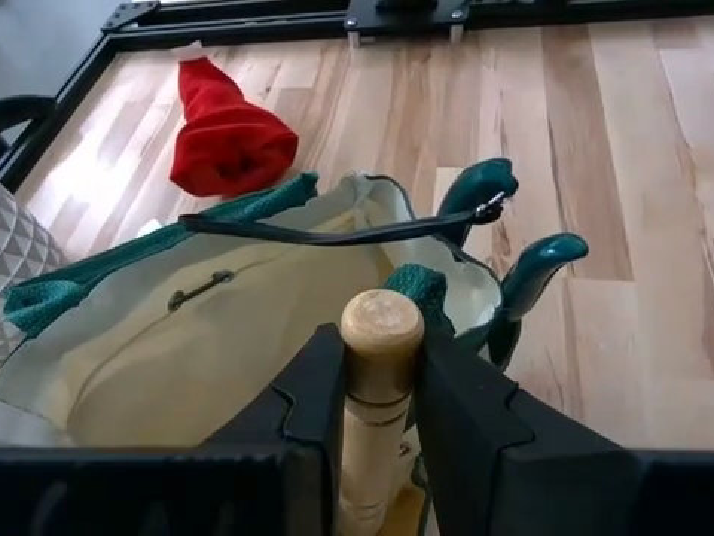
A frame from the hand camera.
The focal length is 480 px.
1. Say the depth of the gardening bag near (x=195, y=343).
It's about 22.9 centimetres away.
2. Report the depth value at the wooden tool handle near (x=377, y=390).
It's 10.1 centimetres away.
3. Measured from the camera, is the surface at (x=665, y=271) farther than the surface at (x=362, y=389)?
yes
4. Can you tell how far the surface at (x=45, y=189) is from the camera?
Roughly 45.9 centimetres from the viewpoint.
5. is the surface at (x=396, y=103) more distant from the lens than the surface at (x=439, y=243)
yes
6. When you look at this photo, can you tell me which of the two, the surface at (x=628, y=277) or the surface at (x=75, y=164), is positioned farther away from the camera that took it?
It would be the surface at (x=75, y=164).
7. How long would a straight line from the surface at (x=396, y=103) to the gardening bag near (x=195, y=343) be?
I get 32.6 centimetres.
